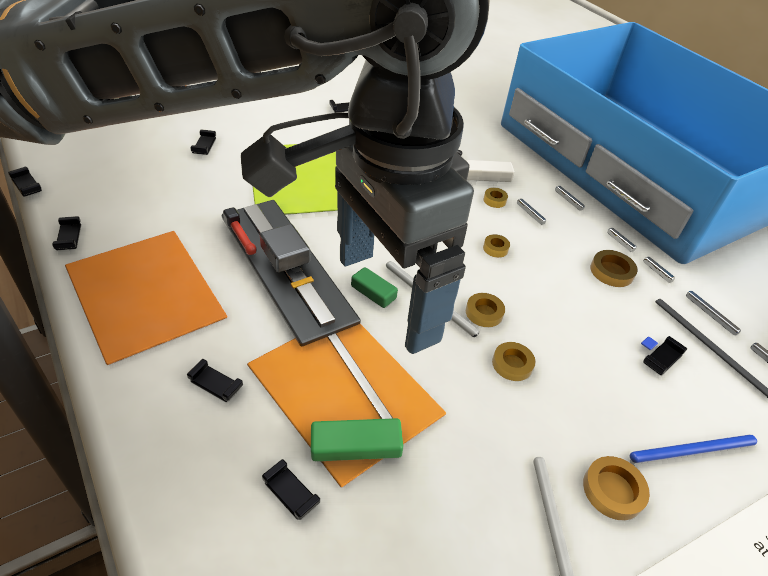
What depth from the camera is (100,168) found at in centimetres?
87.9

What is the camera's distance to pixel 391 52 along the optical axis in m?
0.285

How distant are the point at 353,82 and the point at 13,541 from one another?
41.71 inches

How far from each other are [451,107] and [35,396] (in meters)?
0.736

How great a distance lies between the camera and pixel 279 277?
730 millimetres

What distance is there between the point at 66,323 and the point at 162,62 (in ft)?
1.498

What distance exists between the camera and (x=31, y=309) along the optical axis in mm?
1304

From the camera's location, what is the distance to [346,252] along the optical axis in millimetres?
479

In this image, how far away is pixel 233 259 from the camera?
30.13 inches

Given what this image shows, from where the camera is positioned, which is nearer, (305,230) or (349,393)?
(349,393)

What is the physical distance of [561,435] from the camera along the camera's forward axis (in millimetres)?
619

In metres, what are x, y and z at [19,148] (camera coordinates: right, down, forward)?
(-0.563, -0.216, 0.898)

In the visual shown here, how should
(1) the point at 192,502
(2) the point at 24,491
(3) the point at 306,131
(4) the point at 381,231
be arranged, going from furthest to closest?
(2) the point at 24,491 → (3) the point at 306,131 → (1) the point at 192,502 → (4) the point at 381,231

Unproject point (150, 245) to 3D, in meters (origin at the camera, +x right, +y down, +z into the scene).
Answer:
(-0.307, -0.056, 0.766)

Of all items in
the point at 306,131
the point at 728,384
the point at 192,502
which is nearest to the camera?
the point at 192,502

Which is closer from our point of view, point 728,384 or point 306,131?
point 728,384

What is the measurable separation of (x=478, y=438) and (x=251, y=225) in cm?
41.5

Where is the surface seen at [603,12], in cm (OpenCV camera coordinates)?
(56.4, -70.7, 149.3)

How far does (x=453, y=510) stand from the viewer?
552 millimetres

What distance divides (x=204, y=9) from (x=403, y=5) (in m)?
0.101

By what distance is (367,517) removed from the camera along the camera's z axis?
21.29 inches

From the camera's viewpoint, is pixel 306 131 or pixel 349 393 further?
pixel 306 131

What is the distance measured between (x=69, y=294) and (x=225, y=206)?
0.788 feet
